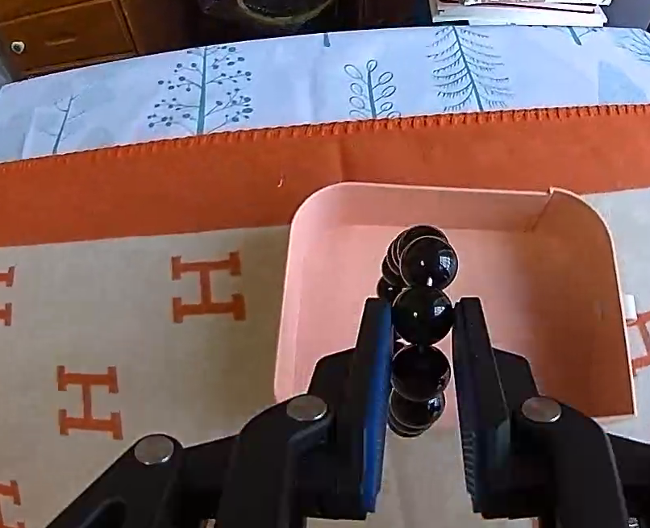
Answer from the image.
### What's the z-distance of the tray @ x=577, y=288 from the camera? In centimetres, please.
It's about 26.9 centimetres away.

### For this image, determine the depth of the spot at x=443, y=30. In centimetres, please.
Maybe 37.5 centimetres.

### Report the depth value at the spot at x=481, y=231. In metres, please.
Roughly 0.298 metres from the viewpoint.

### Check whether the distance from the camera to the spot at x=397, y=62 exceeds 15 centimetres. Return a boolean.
true

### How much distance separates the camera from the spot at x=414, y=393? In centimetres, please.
Somewhere near 12.1 centimetres.

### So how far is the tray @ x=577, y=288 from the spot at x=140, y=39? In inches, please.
roughly 40.0 inches

